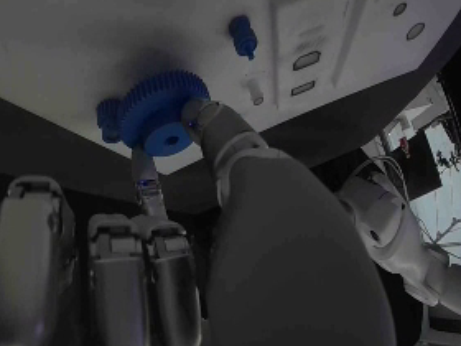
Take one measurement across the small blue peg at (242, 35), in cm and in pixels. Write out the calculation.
Physical size: about 2.3 cm
Edge pixels: (234, 17), (252, 57)
Size in the image = sqrt((252 - 234)^2 + (57 - 17)^2) = 44 px
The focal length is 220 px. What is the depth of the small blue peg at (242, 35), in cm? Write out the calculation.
Distance from the camera = focal length * physical size / size in the image = 220 * 2.3 / 44 = 11.5 cm
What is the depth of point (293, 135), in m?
0.329
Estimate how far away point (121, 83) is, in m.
0.130
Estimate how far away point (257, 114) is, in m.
0.230
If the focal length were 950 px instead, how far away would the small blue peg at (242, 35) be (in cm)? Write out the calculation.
Distance from the camera = focal length * physical size / size in the image = 950 * 2.3 / 44 = 49.7 cm
